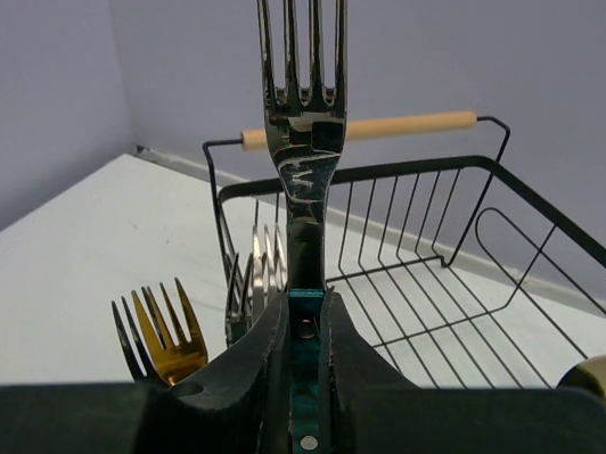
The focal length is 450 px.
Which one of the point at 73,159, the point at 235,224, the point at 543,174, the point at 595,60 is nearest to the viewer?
the point at 595,60

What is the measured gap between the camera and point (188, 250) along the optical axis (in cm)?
55.2

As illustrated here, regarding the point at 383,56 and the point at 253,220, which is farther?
the point at 253,220

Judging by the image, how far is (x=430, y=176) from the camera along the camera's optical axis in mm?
540

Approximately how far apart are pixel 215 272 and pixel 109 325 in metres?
0.126

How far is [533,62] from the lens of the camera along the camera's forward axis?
0.435 meters

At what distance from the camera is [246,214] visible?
2.026 ft

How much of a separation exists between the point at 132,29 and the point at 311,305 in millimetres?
618

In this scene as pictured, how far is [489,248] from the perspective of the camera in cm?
55.2

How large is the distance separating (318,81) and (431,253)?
0.471 m

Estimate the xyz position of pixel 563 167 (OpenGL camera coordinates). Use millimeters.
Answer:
(283, 64, -476)

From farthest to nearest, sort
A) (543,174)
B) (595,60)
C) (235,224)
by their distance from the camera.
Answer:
(235,224), (543,174), (595,60)

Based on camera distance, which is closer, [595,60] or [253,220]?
[595,60]

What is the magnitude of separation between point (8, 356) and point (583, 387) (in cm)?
51.3

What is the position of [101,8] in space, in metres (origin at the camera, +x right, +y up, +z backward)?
(-0.264, 0.288, -0.614)

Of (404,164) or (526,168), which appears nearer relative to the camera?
(404,164)

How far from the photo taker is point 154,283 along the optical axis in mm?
506

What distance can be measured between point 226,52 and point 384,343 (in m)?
0.405

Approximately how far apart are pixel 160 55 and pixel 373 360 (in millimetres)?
637

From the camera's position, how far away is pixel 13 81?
54.0 cm

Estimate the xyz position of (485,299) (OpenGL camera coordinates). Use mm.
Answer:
(214, -85, -512)

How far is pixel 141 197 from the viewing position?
626 mm

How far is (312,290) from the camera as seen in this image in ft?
0.457
